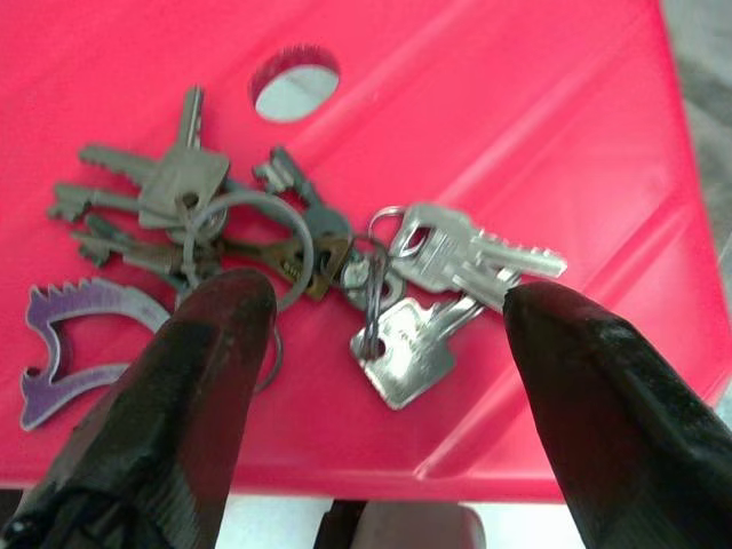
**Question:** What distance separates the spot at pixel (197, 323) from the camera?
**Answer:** Close to 72 mm.

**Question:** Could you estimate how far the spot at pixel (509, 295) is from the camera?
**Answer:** About 98 mm from the camera.

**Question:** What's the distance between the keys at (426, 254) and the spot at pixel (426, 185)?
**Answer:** Looks like 24 mm.

